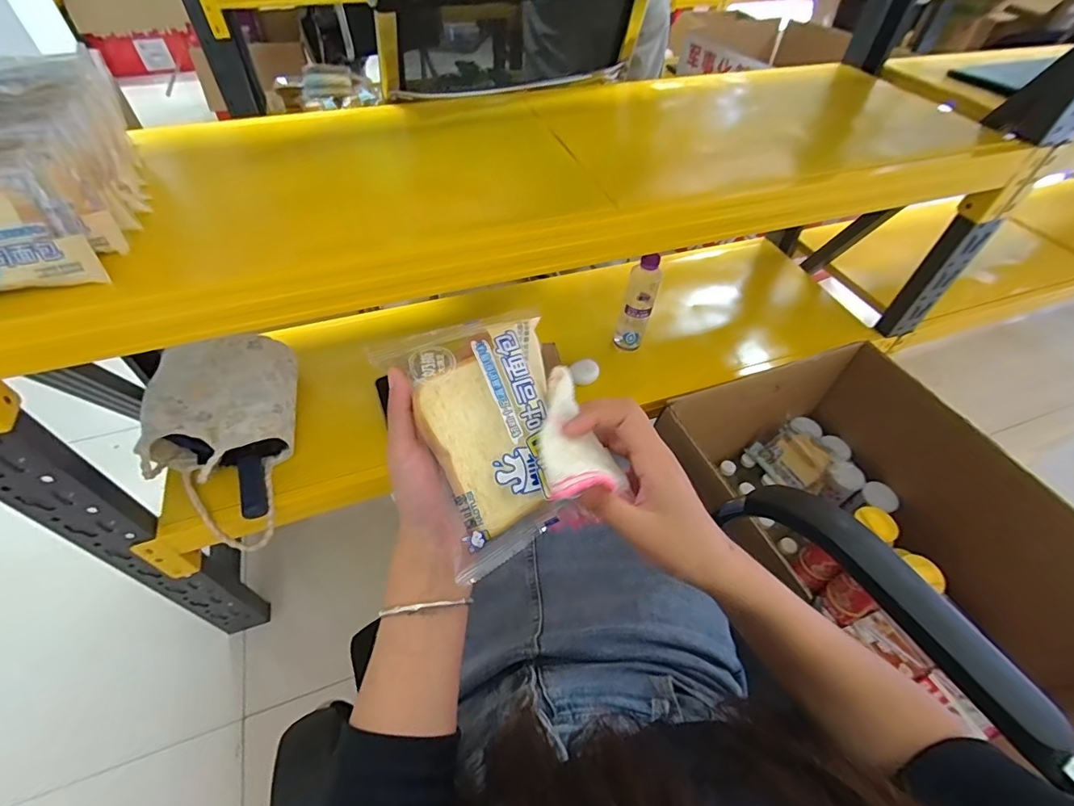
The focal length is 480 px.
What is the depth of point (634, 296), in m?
0.85
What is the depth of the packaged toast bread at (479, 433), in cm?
30.6
